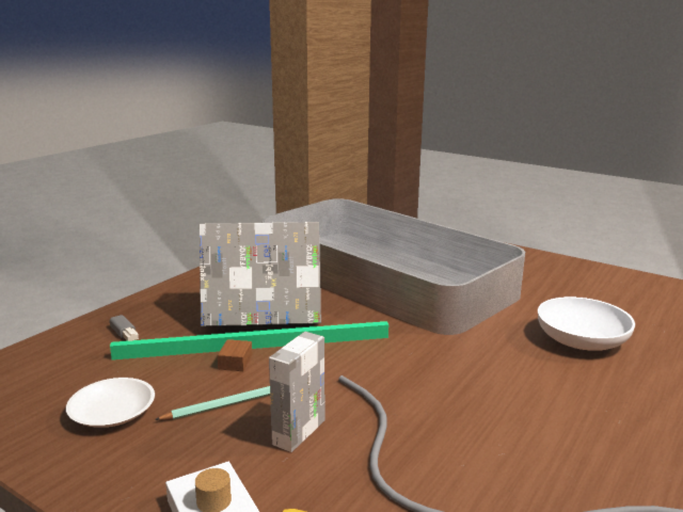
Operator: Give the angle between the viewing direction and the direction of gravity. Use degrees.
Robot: 69 deg
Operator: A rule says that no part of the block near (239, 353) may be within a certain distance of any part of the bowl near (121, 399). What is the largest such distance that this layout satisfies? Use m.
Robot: 0.073 m
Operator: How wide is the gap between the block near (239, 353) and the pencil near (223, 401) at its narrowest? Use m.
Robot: 0.046 m
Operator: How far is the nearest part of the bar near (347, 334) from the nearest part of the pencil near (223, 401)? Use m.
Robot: 0.083 m
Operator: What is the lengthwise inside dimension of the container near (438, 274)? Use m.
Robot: 0.331 m
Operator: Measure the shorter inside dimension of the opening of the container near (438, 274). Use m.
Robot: 0.163 m
